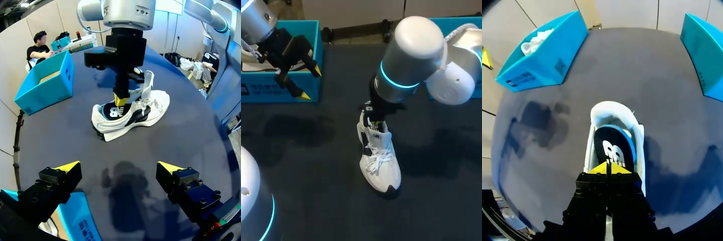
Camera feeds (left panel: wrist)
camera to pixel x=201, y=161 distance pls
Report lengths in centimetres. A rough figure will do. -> 27 cm.
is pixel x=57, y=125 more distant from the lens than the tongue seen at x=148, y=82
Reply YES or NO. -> YES.
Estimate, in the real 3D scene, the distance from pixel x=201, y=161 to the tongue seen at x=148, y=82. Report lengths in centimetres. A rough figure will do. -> 32 cm.
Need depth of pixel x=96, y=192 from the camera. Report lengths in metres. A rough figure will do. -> 0.26 m.
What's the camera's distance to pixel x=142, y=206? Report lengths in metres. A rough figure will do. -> 0.23 m.
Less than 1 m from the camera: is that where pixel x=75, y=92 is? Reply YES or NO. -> YES.
